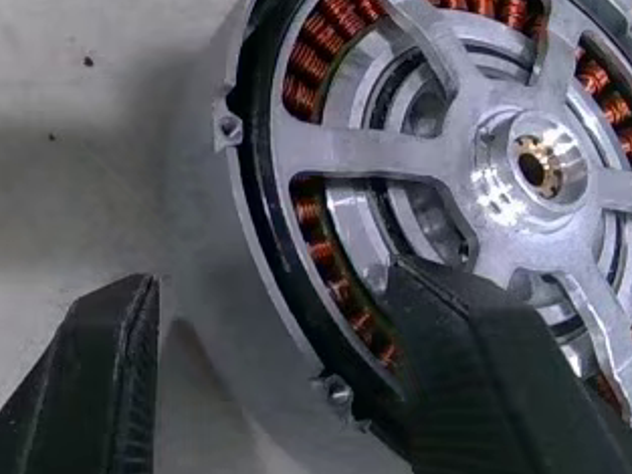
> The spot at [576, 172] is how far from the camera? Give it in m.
Looks like 0.129 m.
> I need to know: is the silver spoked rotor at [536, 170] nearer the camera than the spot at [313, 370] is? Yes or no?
No
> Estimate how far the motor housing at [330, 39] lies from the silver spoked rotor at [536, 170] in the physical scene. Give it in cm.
About 3.7 cm, straight-line.
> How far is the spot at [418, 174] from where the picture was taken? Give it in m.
0.115 m, roughly.
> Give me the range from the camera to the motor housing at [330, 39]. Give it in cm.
I'd estimate 11.9 cm.
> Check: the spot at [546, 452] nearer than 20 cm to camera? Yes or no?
Yes
